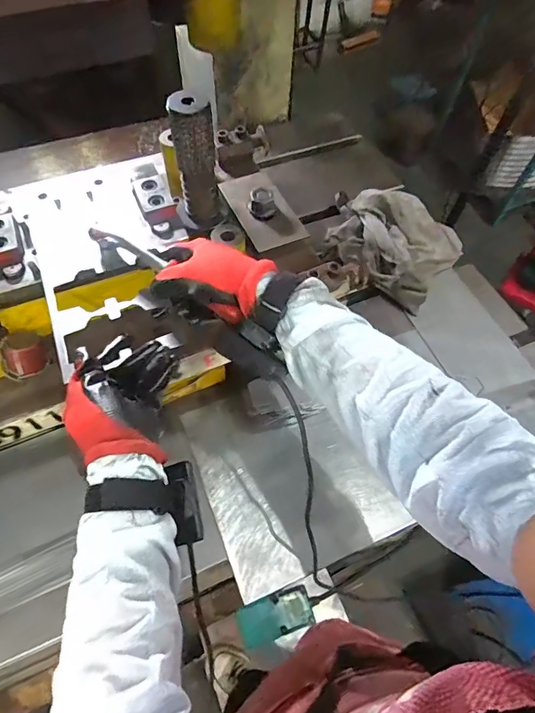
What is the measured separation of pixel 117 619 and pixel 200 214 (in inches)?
17.92

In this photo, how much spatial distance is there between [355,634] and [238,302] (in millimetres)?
574

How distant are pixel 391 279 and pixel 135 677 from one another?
63.9 centimetres

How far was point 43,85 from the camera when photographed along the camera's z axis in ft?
6.003

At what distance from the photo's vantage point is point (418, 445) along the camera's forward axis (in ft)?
1.055

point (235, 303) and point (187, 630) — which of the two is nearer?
point (235, 303)

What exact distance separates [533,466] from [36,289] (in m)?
0.492

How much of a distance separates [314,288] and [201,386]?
11.54 inches

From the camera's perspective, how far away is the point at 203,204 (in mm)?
561

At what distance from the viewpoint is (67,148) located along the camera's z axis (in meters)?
1.273

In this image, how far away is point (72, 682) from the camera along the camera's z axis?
0.278m

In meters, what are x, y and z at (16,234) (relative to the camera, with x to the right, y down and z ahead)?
(-0.289, -0.141, 0.504)

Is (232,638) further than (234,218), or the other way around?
(232,638)

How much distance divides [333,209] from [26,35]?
2.076 feet

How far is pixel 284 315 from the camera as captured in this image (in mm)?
383

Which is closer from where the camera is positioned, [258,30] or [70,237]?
[70,237]

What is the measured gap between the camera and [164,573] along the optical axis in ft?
1.086

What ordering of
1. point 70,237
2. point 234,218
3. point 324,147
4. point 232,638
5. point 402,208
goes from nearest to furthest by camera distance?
point 70,237 → point 234,218 → point 402,208 → point 324,147 → point 232,638

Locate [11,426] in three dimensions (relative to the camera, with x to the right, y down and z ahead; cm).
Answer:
(-29.5, 8.1, 50.5)

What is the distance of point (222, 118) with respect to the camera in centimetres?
94.5

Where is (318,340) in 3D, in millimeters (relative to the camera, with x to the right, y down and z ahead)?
(43, -13, 364)

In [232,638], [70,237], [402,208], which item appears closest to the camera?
[70,237]

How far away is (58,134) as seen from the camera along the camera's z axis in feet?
6.363
